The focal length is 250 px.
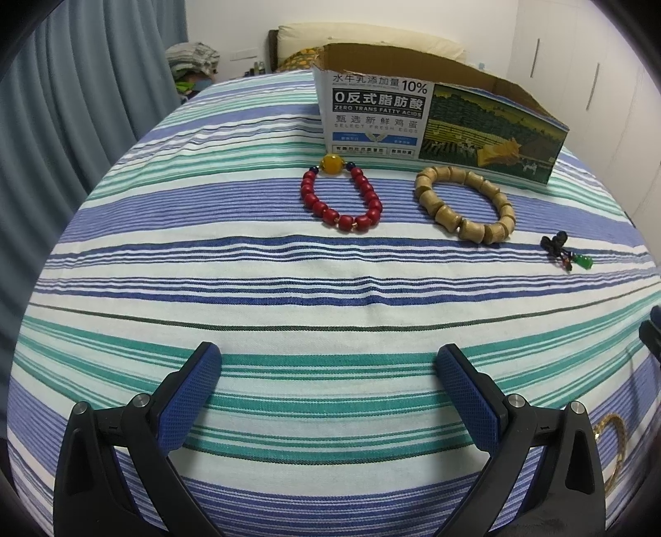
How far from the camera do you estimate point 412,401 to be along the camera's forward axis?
98 millimetres

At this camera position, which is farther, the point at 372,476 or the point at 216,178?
the point at 216,178

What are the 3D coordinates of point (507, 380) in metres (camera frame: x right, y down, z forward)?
(0.092, 0.055, 0.099)

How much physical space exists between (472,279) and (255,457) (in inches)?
5.80

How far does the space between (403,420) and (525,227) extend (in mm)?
184

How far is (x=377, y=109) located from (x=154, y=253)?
203mm

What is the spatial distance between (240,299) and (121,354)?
8.1 cm

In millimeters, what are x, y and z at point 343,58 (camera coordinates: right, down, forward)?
(21, -305, 266)

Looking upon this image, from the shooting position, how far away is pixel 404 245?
15.1 centimetres

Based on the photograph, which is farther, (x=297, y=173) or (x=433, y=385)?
(x=297, y=173)

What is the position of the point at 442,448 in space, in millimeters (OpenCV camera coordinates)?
(49, 76, 83)

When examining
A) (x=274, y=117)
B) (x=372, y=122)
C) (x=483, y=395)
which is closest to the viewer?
(x=483, y=395)

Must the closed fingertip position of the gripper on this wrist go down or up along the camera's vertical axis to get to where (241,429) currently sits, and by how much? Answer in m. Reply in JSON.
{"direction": "down", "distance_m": 0.032}

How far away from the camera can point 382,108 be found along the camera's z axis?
0.574 ft

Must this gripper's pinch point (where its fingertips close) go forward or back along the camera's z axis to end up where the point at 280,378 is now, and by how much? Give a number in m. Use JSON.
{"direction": "back", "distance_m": 0.027}

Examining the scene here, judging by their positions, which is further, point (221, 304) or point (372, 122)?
point (372, 122)

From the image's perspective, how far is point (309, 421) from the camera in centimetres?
9.3

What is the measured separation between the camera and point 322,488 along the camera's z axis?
0.247 ft

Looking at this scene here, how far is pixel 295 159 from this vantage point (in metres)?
0.210

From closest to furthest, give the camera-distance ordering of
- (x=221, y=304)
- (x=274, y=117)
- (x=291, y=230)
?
(x=221, y=304), (x=291, y=230), (x=274, y=117)

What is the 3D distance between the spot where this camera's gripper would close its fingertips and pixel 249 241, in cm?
7.5

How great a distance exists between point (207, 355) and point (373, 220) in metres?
0.123

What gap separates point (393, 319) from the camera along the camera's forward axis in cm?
12.2

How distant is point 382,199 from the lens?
17.7cm

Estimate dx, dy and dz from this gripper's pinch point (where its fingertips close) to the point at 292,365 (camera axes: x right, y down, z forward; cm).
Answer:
(-1.6, 0.6, -2.3)

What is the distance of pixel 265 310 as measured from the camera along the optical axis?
4.87 inches

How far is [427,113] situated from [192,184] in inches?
8.36
